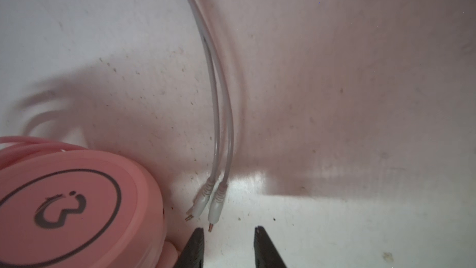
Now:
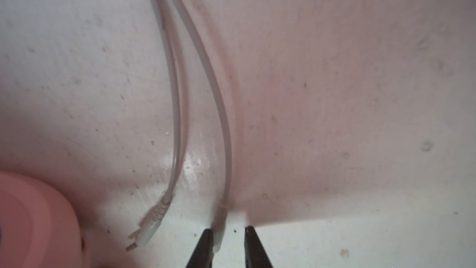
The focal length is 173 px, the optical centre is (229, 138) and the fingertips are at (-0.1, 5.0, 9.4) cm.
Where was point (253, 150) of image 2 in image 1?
[293, 147]
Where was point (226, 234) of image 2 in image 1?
[266, 221]
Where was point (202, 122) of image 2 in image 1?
[250, 122]
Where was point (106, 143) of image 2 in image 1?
[178, 137]
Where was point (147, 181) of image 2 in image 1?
[204, 168]
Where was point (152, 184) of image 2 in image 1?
[208, 171]
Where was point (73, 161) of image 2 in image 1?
[154, 150]
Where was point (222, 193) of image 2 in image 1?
[264, 183]
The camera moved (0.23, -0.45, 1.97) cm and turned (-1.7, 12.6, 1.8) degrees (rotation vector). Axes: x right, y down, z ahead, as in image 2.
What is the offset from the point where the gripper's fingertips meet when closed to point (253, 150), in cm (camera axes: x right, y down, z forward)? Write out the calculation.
Match in image 1: (293, 147)
Lens distortion: small
Without the rotation = (293, 147) rotated by (1.7, -12.6, -1.8) degrees = (253, 140)
Parallax in y = 140 - 150 = -10 px
Pixels from centre = 140 - 138 = 2 px
Depth = (focal length * move down - pixels from centre * move ahead) / parallax = (173 * (-0.45) - 2 * 1.97) / (-10) = (-77.85 - 3.94) / (-10) = -81.79 / (-10) = 8.2 cm
Right of the camera = (x - centre x) * depth / focal length = (253 - 229) * 8.2 / 173 = 1.1 cm
Down from the camera = (y - centre y) * depth / focal length = (150 - 138) * 8.2 / 173 = 0.6 cm
Offset = (right, down, depth) - fingertips = (1.1, 0.6, 8.2) - (-0.1, 5.0, 9.4) = (1.2, -4.4, -1.2) cm
Between the fingers? no
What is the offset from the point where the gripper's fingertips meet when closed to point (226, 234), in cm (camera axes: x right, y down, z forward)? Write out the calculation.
Match in image 1: (266, 221)
Lens distortion: small
Without the rotation = (266, 221) rotated by (1.7, -12.6, -1.8) degrees = (230, 212)
Parallax in y = 212 - 234 = -22 px
Pixels from centre = 212 - 138 = 74 px
Depth = (focal length * move down - pixels from centre * move ahead) / parallax = (173 * (-0.45) - 74 * 1.97) / (-22) = (-77.85 - 145.78) / (-22) = -223.63 / (-22) = 10.2 cm
Right of the camera ~ -0.2 cm
Down from the camera ~ 5.3 cm
Offset = (right, down, depth) - fingertips = (-0.2, 5.3, 10.2) - (-0.1, 5.0, 9.4) = (-0.1, 0.3, 0.8) cm
Between the fingers? maybe
